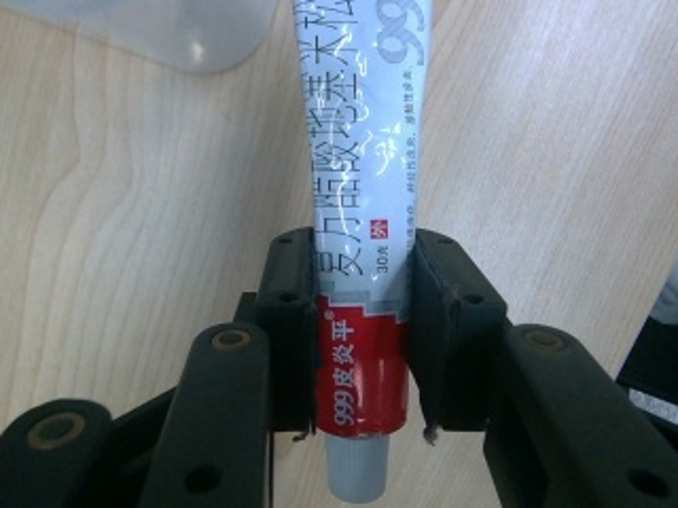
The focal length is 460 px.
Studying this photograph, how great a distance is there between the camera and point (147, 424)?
0.217ft

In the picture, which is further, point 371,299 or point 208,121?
point 208,121

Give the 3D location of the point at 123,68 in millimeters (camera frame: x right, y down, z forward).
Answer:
(-88, -76, 184)

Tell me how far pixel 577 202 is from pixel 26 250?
23.6cm

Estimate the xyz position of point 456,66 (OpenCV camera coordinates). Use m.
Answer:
(0.044, -0.071, 0.175)

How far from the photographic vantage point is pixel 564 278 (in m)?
0.188

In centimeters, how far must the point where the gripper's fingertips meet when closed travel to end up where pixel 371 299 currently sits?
1.9

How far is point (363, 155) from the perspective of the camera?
0.090 metres

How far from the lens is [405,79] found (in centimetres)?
8.8

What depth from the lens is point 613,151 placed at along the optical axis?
0.178 metres

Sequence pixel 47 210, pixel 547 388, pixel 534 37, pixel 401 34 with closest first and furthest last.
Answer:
1. pixel 547 388
2. pixel 401 34
3. pixel 534 37
4. pixel 47 210

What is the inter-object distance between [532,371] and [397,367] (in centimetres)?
3.6

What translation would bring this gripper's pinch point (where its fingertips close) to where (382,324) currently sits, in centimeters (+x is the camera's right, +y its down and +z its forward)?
(0.5, 0.7, -1.8)

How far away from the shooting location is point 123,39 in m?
0.181

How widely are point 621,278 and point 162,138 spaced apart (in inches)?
7.66

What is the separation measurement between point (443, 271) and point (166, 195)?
0.144 meters

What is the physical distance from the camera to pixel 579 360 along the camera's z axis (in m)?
0.069

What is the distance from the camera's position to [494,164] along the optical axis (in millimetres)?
181

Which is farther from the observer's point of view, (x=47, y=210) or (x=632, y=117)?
(x=47, y=210)

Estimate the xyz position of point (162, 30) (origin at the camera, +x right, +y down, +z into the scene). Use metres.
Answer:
(-0.071, -0.089, 0.180)

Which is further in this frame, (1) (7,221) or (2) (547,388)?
(1) (7,221)

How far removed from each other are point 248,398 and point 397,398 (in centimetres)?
4.7

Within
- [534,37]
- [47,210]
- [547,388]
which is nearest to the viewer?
[547,388]

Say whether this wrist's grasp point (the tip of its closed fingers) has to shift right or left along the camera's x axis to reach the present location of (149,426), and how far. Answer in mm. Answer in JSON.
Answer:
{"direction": "left", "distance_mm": 32}

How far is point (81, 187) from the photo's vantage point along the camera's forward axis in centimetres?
19.4

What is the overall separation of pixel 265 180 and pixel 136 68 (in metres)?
0.070

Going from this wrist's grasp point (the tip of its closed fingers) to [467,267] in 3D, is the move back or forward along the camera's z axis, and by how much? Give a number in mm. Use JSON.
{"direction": "back", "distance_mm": 25}
